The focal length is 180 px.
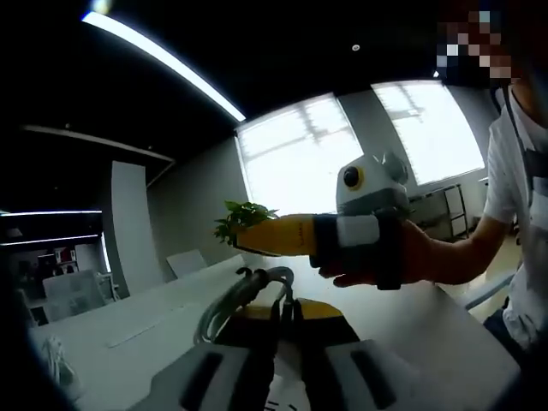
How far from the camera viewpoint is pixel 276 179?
2685 millimetres

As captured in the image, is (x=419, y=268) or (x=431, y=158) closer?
(x=419, y=268)

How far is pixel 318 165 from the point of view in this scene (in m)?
2.491

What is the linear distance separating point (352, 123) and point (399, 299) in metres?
2.685

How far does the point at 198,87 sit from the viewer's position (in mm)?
1466

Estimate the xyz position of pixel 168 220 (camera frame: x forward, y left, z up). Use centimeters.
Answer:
(336.5, 249.6, -8.9)

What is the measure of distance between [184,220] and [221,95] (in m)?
2.442

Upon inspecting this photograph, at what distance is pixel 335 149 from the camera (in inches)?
95.00

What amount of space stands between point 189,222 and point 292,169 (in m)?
2.165

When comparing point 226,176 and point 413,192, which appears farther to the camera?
point 226,176

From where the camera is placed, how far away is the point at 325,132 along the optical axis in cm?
244.6

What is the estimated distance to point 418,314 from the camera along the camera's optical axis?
0.158 metres

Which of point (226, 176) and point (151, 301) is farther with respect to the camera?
point (226, 176)

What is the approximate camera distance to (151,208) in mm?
3585

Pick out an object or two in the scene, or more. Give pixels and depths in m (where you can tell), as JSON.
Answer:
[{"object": "white desk", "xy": [128, 325]}, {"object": "grey charger cable", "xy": [224, 301]}, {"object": "green plant", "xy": [242, 215], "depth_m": 1.002}]

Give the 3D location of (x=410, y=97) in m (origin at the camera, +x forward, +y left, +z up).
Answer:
(1.975, -2.131, 2.000)

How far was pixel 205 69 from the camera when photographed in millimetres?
1599

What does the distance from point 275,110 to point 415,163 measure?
7.661 ft
